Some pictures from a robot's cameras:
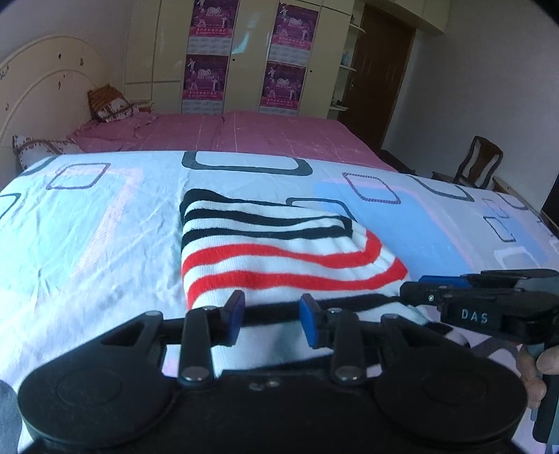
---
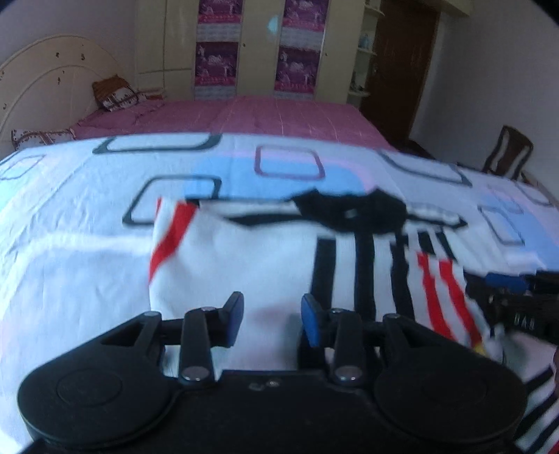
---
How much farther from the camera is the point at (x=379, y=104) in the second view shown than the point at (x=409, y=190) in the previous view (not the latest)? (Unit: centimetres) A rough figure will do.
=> 216 cm
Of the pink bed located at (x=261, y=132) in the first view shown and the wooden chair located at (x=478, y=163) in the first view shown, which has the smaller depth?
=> the pink bed
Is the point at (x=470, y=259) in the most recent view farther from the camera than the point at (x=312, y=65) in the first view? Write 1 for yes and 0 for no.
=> 0
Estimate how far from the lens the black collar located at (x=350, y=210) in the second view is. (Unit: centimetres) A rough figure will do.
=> about 31 cm
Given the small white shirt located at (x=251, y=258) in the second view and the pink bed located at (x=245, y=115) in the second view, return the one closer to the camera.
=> the small white shirt
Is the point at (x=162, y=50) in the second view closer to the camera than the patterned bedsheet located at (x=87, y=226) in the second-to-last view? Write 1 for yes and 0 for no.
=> 0
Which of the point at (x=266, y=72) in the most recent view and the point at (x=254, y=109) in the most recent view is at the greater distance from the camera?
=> the point at (x=266, y=72) in the most recent view
